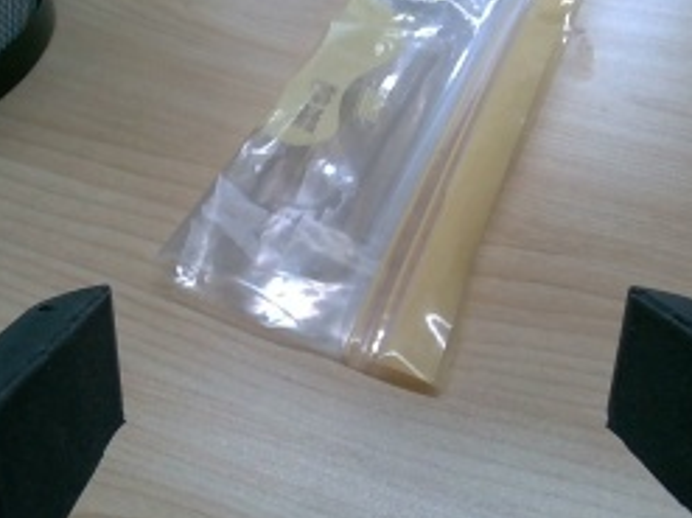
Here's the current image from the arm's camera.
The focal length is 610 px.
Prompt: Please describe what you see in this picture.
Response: A shiny, see-through plastic bag with yellow areas and a yellow strip along one side lies in the middle, reflecting bright light. Two dark gripper fingers come in from the left and right edges, and part of a dark object with a mesh-like surface shows in the top left corner.

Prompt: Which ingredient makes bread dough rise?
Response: Yeast

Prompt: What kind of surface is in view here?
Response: A light wood-grain tabletop

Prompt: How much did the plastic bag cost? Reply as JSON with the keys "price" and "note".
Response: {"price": null, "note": "The photo doesn't show what the bag cost, so I can't tell."}

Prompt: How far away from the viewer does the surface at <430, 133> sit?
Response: ~23.4cm.

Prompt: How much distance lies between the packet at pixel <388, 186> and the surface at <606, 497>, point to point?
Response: ~11.7cm.

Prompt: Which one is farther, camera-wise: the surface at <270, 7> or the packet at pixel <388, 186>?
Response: The surface at <270, 7>.

